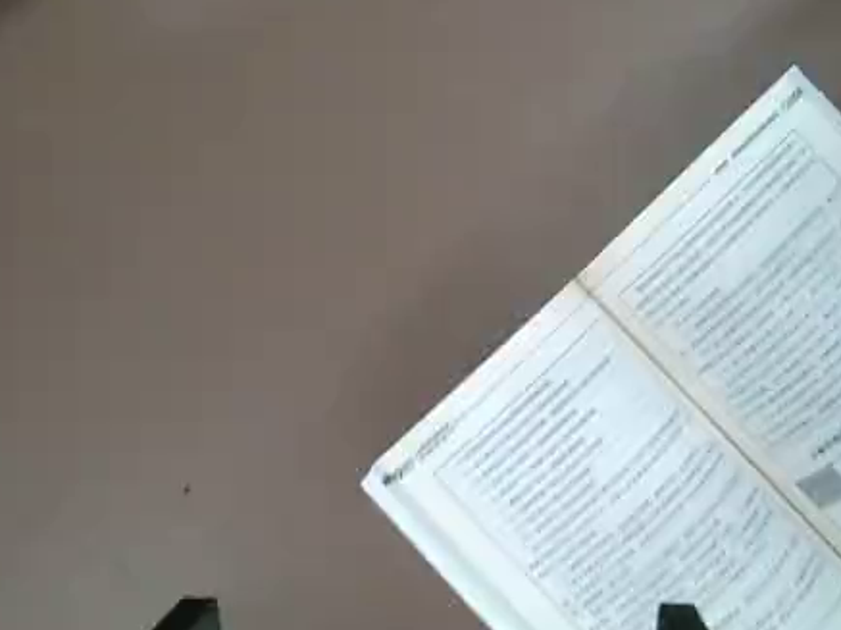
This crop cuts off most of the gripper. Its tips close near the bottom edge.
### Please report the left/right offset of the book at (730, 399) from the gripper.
right: 136 millimeters

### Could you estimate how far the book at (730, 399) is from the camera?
398 millimeters

